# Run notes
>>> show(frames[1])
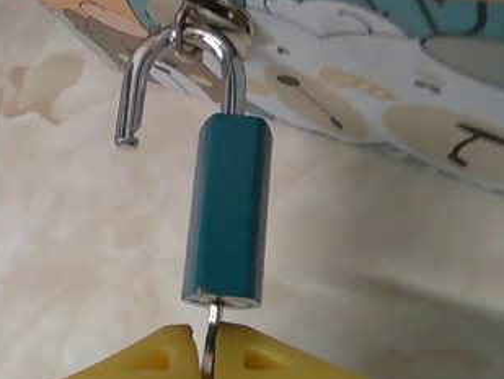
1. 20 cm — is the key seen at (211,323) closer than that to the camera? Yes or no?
Yes
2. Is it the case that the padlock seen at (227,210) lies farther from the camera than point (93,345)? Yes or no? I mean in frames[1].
No
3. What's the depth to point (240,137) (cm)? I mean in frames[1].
9.0 cm
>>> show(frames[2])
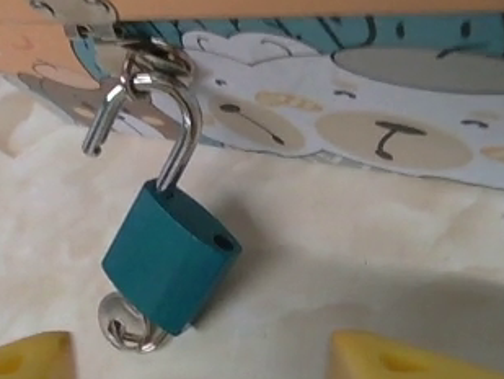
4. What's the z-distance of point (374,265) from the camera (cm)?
13.0 cm
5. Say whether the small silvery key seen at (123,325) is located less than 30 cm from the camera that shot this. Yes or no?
Yes
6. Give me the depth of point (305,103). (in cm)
11.8 cm
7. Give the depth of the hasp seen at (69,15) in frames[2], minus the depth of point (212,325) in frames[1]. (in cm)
2.2 cm
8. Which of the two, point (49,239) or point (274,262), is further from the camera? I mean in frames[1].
Point (49,239)
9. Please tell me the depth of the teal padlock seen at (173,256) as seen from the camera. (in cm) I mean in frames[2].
13.2 cm
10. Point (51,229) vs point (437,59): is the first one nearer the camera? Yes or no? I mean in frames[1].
No
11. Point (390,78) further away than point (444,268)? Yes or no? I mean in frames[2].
No
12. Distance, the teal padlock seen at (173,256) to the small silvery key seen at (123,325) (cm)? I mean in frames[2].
3.3 cm
